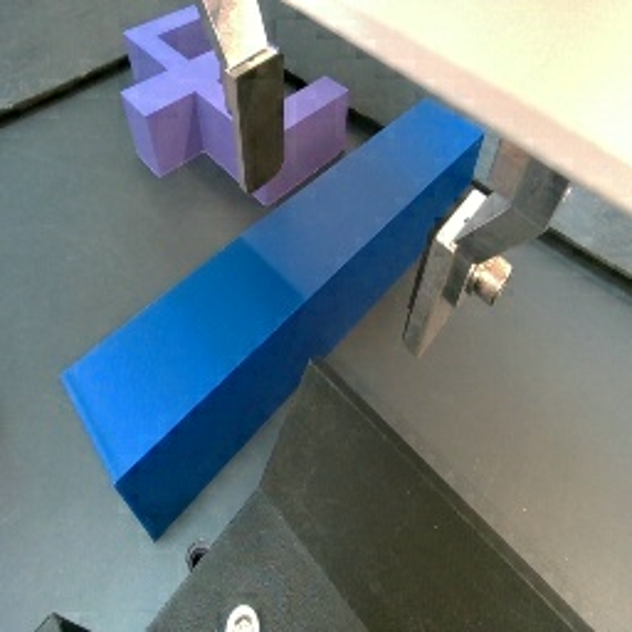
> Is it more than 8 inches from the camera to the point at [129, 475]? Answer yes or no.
No
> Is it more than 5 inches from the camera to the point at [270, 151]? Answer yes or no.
Yes
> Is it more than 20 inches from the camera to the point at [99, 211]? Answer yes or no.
No
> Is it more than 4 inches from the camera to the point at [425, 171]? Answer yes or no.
Yes
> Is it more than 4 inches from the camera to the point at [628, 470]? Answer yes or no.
Yes
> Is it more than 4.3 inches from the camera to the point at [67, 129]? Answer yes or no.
Yes
